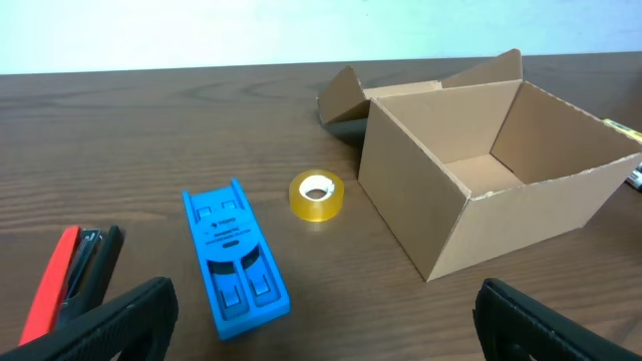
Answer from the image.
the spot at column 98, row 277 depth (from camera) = 24 centimetres
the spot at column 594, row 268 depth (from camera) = 29 centimetres
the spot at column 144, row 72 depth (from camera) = 53 centimetres
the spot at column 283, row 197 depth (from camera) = 34 centimetres
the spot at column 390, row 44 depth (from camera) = 63 centimetres
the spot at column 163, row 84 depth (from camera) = 50 centimetres
